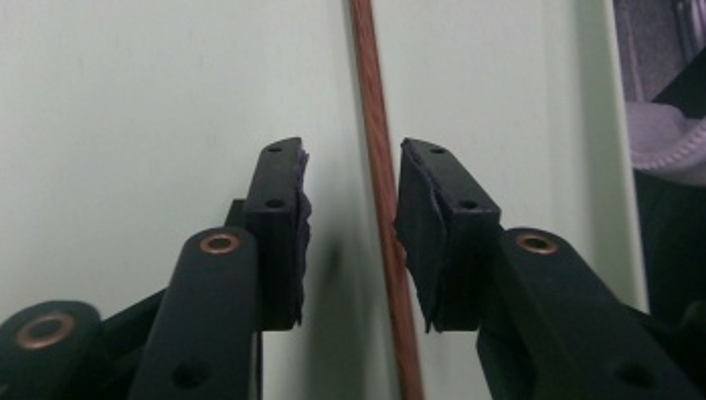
Query: What's the 3D distance the point at x=486, y=205 to the point at x=348, y=146? [cm] Format: JSON
Result: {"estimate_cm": 6.0}
Query: From the camera's point of view, is the point at x=98, y=130 or the point at x=486, y=205 farther away? Format: JSON
Result: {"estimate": "point at x=98, y=130"}
Query: Depth to the point at x=108, y=7, please. [cm] Format: JSON
Result: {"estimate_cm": 13.1}
